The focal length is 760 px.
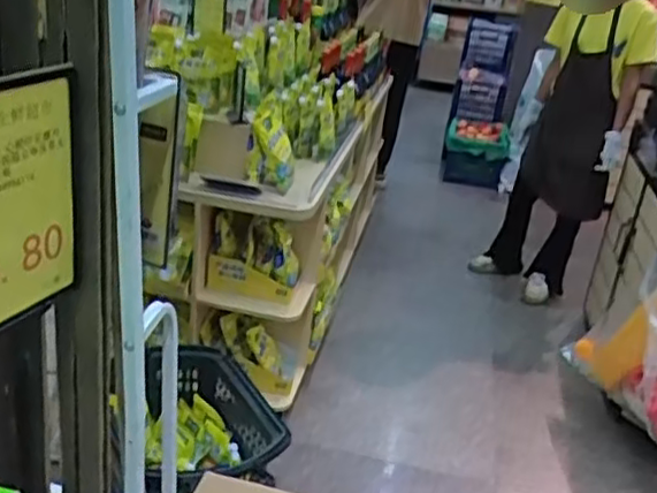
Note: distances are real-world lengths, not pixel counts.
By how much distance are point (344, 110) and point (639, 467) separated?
51.60 inches

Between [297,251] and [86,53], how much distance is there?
1.264 meters

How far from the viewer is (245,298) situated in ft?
6.478

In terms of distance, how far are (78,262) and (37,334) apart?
0.432 ft

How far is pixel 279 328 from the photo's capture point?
84.86 inches

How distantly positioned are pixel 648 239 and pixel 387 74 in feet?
3.696

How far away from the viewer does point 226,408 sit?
181.7cm

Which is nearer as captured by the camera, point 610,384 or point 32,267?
point 32,267

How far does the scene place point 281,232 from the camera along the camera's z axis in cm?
199.7

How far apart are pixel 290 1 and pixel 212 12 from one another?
1.773 feet

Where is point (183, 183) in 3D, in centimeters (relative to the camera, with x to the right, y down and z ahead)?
(-37.0, -16.0, 191.9)

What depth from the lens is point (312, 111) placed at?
2.102m

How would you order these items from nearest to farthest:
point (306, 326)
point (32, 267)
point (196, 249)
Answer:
point (32, 267), point (196, 249), point (306, 326)

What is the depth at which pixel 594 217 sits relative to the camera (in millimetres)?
2723

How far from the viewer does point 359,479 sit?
2023mm

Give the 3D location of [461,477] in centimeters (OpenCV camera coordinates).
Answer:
(36.1, 62.5, 207.9)

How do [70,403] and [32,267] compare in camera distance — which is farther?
[70,403]

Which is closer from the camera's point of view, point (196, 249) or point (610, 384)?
point (196, 249)

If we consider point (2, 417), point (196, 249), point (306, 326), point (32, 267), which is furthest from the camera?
point (306, 326)

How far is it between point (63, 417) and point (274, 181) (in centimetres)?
90.4

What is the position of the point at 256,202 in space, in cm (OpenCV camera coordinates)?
(-17.7, -10.8, 184.1)

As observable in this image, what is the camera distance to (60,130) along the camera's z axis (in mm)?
861

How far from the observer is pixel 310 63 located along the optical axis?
2495 mm
